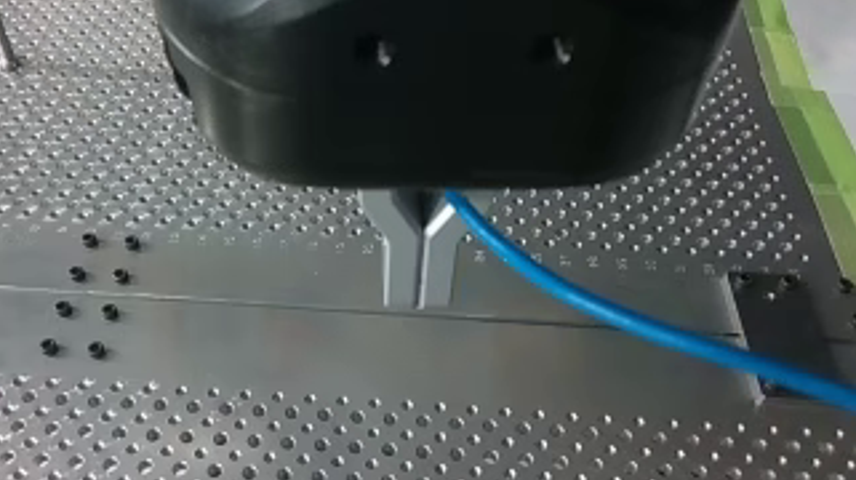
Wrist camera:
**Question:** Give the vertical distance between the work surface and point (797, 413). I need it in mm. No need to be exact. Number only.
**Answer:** 0

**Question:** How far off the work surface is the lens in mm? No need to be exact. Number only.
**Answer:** 441

